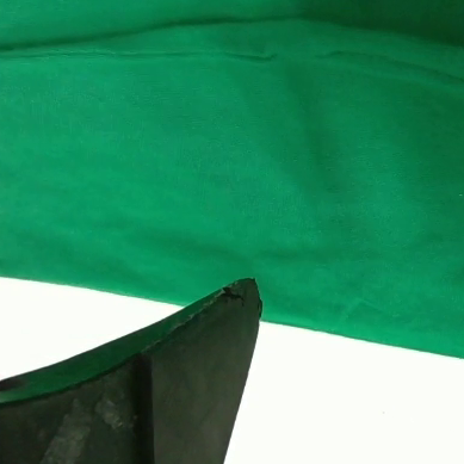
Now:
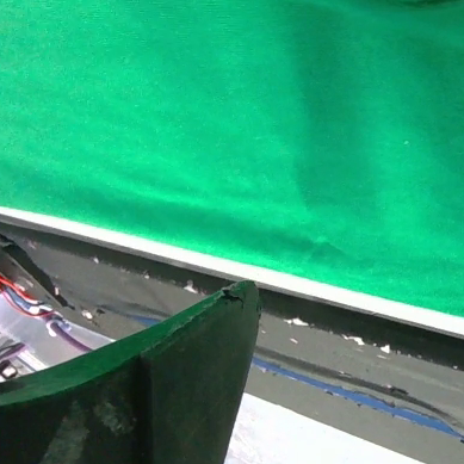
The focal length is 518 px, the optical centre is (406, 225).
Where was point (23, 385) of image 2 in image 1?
on the gripper
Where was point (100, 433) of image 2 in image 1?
on the gripper
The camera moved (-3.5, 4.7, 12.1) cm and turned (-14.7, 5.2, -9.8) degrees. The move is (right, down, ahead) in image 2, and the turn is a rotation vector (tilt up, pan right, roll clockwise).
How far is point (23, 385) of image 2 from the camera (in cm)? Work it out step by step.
In image 1: it moves with the camera, so can't triangulate
Depth: about 7.4 cm
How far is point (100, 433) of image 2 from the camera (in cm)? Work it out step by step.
In image 1: it moves with the camera, so can't triangulate
Depth: about 7.2 cm
